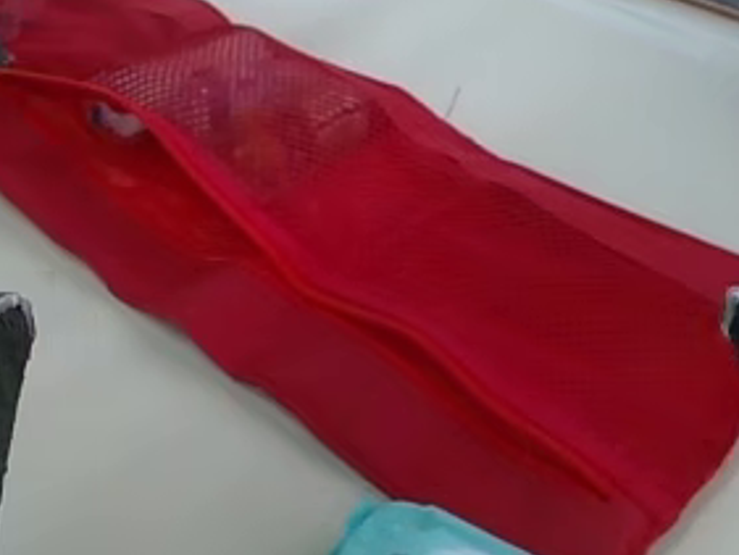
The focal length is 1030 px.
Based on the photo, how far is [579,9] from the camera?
0.58 meters

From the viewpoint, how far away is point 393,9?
558 mm

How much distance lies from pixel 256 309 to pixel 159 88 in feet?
0.44

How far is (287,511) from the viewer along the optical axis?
29.8cm

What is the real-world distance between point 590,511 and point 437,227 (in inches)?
5.27

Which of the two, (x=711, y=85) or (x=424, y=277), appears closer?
(x=424, y=277)

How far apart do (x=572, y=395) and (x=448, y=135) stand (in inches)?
6.09

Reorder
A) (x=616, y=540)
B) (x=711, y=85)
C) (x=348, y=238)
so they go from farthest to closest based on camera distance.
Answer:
1. (x=711, y=85)
2. (x=348, y=238)
3. (x=616, y=540)

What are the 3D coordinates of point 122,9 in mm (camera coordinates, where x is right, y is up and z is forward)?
(-125, 135, 509)

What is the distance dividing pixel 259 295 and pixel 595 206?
0.15 m

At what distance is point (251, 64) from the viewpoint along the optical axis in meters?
0.47

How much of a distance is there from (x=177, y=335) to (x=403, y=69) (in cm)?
21.2

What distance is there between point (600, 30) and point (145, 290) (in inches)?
12.42

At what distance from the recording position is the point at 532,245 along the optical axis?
39.4cm

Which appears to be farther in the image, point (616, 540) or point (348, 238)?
point (348, 238)

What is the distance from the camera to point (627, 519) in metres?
0.30

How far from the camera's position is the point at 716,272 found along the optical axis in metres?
0.39

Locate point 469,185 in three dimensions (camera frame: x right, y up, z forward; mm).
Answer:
(39, 37, 421)

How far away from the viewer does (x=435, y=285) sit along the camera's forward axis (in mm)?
368

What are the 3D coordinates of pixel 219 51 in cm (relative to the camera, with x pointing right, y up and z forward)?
(-6.9, 10.3, 46.7)

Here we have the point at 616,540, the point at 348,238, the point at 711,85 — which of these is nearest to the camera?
the point at 616,540

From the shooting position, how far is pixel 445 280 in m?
0.37
